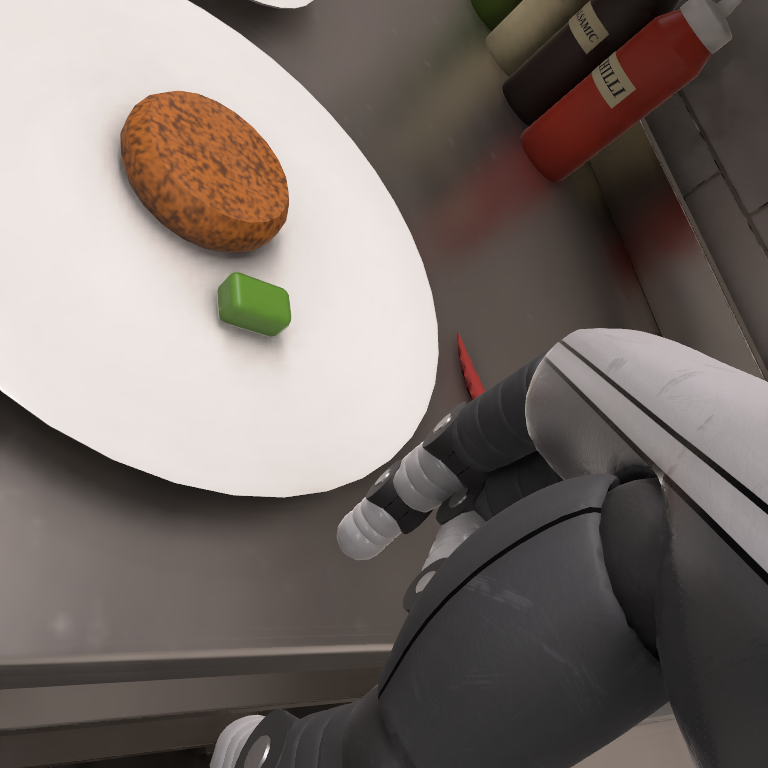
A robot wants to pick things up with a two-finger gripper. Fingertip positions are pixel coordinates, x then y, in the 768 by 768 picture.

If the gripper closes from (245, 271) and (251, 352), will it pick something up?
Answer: Yes

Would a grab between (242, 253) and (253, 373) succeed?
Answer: No

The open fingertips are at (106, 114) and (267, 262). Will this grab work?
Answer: Yes

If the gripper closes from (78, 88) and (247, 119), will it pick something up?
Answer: No

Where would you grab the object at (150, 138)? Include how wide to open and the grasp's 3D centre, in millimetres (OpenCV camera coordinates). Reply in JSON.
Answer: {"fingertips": [[115, 109], [280, 245]], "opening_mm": 90, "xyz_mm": [-82, -92, 318]}

